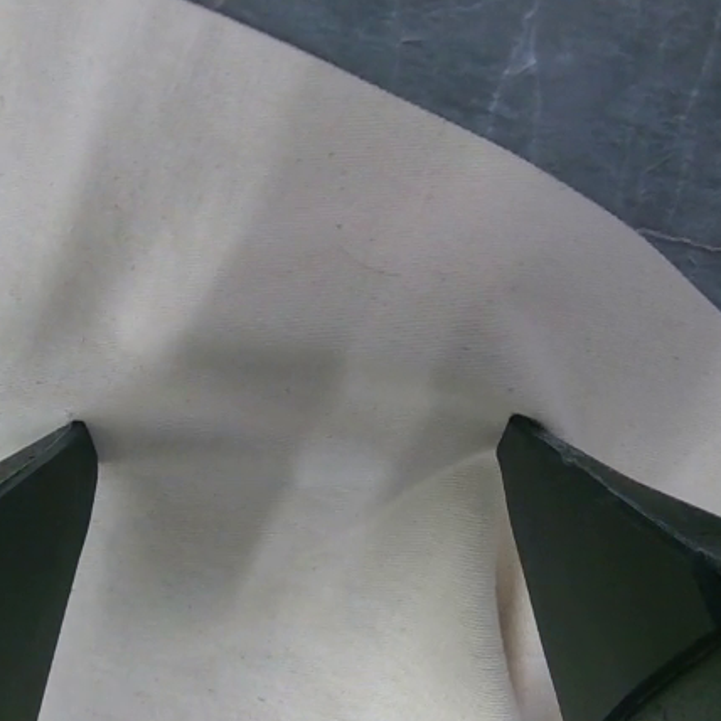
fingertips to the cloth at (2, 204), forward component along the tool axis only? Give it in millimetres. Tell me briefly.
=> Around 31 mm forward.
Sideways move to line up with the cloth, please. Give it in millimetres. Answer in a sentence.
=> It's 57 mm to the left.
